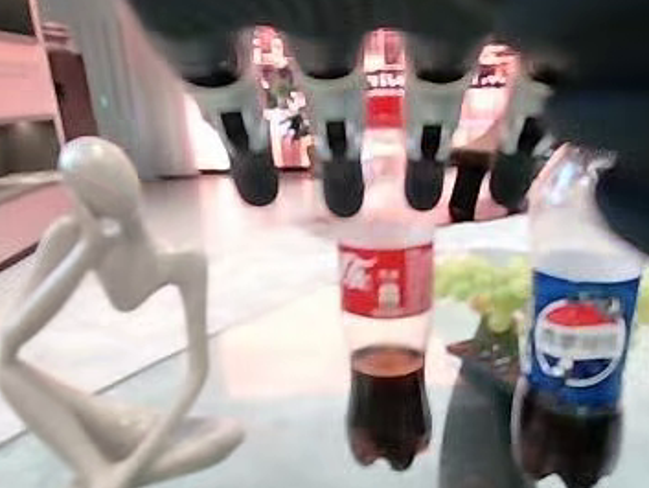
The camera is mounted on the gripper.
<question>Estimate depth: point [423, 393]. Measure in millimeters. Format: JSON</question>
<answer>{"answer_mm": 337}</answer>
<question>whats closer to the camera point [245, 185] or point [412, 339]
Format: JSON</question>
<answer>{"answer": "point [245, 185]"}</answer>
<question>From point [423, 393], how far is point [412, 339]? Measure in millimeters. Format: JSON</question>
<answer>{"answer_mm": 43}</answer>
<question>Along the viewing direction, how far away is point [173, 271]? Measure in millimeters. Format: JSON</question>
<answer>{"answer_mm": 344}</answer>
<question>Camera-to-point [335, 15] range? Measure in millimeters. Format: JSON</question>
<answer>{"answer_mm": 87}</answer>
<question>Between point [173, 271] and point [245, 185], how far is it? Measure in millimeters. Format: JSON</question>
<answer>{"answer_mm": 182}</answer>
<question>How far apart, point to point, are point [576, 299] and point [412, 223]? Measure in millimeters. Format: JSON</question>
<answer>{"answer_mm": 94}</answer>
<question>is point [412, 223] further away than 190 millimeters from cam
Format: JSON</question>
<answer>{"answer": true}</answer>
